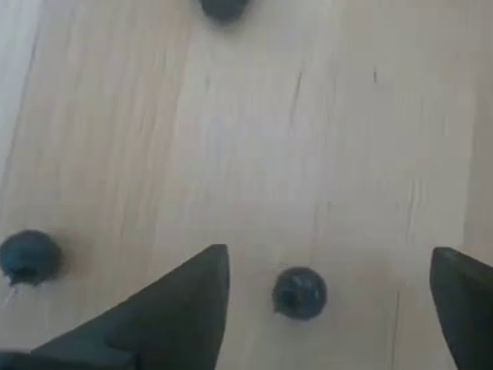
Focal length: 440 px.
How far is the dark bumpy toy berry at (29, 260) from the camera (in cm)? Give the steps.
Physical size ≈ 1.4 cm
Endpoints: (29, 231), (29, 283)
Size in pixels = 283 - 231 = 52 px
Distance = focal length * physical size / size in pixels = 440 * 1.4 / 52 = 11.8 cm
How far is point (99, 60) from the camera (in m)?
0.134
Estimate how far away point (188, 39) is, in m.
0.137
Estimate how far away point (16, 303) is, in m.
0.123
